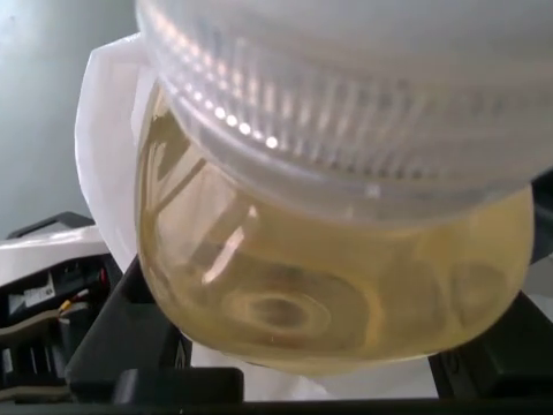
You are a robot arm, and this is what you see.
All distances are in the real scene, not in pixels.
range pixel column 39, row 198 to pixel column 30, row 334 = 0.52 metres
greater camera distance (pixel column 82, row 318, pixel column 121, row 17) = pixel column 121, row 17
pixel column 45, row 81 vs pixel column 30, row 255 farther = pixel column 45, row 81
camera range to pixel column 39, row 198 = 1.03 metres
camera proximity pixel column 30, row 334 vs pixel column 46, row 143 = pixel column 30, row 334
